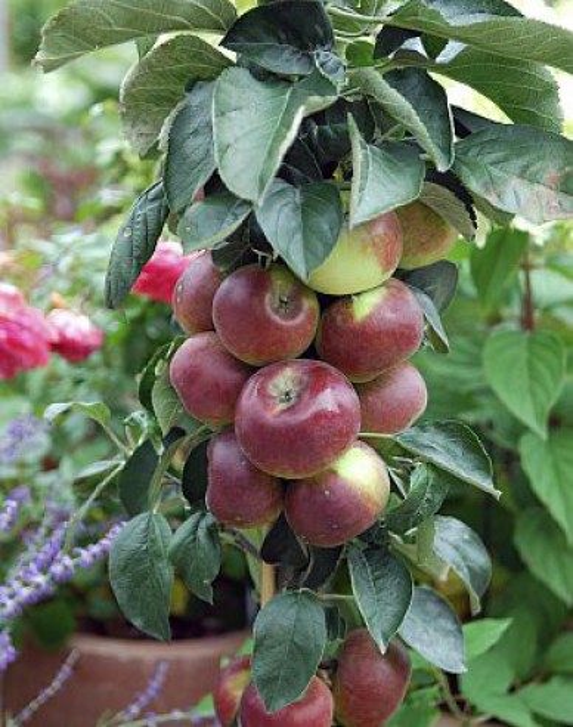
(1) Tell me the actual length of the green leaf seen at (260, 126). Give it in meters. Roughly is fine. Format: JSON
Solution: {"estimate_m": 0.08}
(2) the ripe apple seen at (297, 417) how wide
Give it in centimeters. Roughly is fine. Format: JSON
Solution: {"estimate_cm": 8}
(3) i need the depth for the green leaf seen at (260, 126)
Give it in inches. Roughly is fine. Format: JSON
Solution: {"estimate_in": 38}
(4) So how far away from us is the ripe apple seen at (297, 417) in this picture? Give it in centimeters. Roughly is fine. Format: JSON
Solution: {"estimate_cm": 102}
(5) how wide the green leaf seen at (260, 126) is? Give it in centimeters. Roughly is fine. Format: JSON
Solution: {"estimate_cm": 5}
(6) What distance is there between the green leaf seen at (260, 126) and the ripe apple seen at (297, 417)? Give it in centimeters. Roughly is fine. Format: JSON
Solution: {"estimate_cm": 18}
